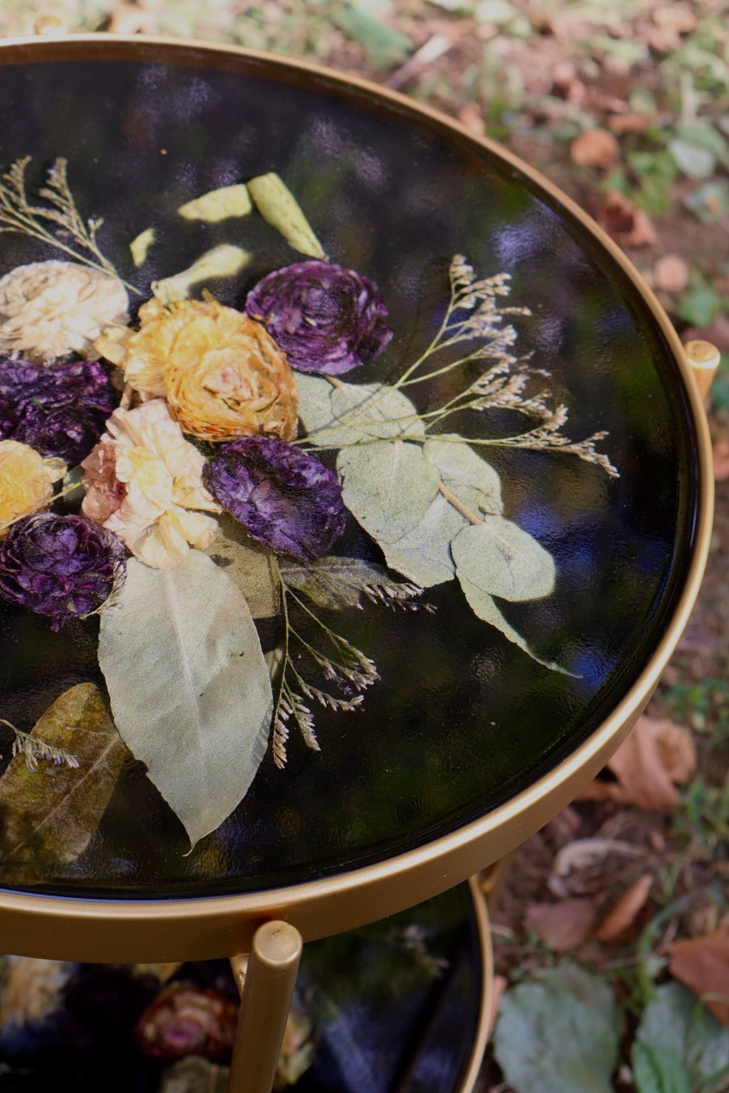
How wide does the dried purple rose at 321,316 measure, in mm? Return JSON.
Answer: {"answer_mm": 54}
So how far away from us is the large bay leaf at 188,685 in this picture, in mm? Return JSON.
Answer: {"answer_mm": 479}
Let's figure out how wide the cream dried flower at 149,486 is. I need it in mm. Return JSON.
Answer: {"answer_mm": 54}
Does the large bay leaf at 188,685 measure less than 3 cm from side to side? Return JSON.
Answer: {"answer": false}
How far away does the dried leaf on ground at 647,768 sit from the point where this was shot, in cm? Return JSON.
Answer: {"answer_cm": 80.8}
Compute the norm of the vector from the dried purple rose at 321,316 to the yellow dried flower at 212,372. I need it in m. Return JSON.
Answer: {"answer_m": 0.055}
